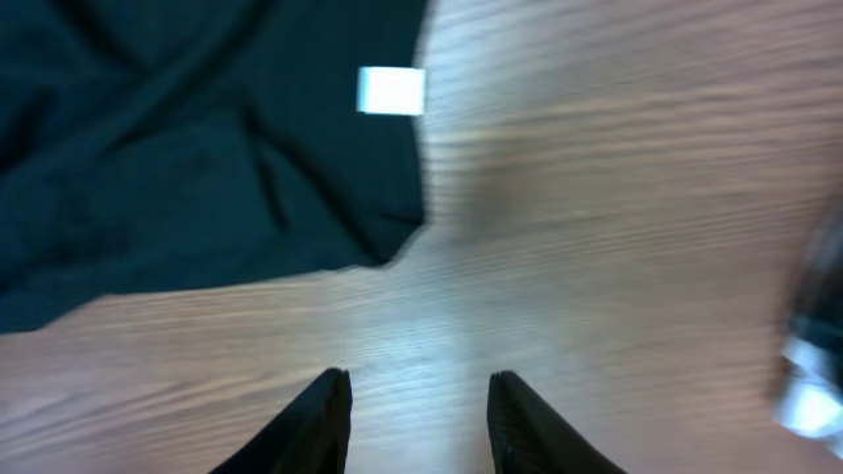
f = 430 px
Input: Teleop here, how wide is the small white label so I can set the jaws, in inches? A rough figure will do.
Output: 1 inch.
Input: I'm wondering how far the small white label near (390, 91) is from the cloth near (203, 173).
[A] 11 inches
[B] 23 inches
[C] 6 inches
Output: [C]
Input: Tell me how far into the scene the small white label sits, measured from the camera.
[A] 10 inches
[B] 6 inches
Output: [A]
